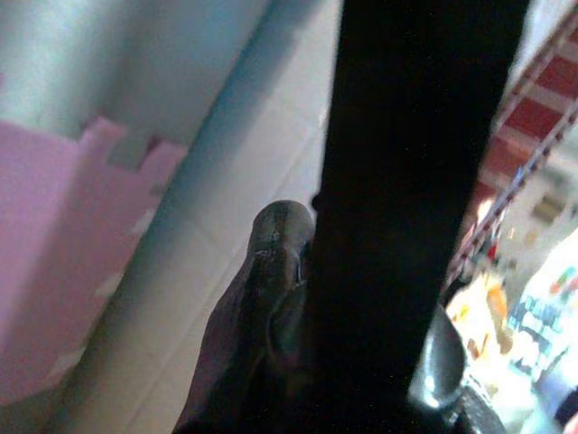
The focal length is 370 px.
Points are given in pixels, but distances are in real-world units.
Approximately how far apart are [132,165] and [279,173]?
0.662 feet

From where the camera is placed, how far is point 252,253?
8.0 cm

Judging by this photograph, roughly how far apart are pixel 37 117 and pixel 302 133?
31.5 cm

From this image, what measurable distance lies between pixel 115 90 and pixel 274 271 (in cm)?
34.5

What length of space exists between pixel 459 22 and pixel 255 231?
62 millimetres

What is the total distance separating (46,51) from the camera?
0.283 m

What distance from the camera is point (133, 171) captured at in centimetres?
41.9

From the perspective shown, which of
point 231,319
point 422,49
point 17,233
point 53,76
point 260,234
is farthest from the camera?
point 17,233

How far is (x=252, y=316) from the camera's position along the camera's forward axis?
0.064m

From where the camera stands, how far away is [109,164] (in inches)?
15.28

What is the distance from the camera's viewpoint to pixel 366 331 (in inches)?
2.08

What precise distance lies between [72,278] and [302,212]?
44.7 cm

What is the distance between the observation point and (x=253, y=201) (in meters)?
0.553

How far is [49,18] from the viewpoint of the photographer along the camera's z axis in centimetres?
27.3

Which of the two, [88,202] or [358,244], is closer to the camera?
[358,244]

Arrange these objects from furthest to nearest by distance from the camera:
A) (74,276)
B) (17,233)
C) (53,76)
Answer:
(74,276) → (17,233) → (53,76)

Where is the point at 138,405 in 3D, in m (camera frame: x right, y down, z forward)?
(-0.269, 0.336, 0.652)

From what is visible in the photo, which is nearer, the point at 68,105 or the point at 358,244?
the point at 358,244

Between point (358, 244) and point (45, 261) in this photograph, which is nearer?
point (358, 244)

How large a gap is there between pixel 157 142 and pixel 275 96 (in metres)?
0.200

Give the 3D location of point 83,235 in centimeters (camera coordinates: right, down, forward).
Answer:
(-23.4, 2.2, 41.7)

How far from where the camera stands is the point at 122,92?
35.4cm

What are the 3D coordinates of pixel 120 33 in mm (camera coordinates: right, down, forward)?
(-148, -159, 320)
